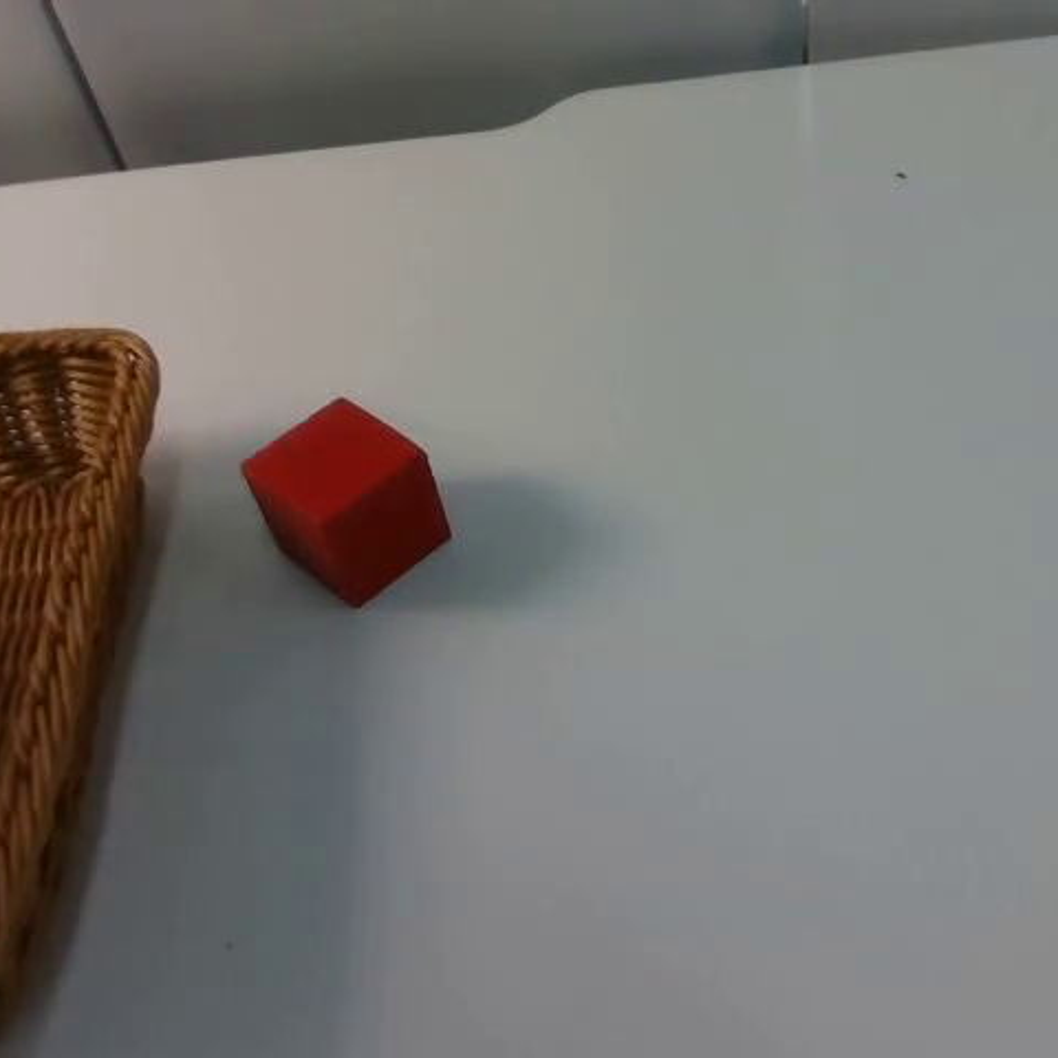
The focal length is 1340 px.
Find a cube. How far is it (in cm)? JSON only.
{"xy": [344, 499], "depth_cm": 48.6}
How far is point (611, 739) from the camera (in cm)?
46.9
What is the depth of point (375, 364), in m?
0.613
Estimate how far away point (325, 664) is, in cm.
50.1
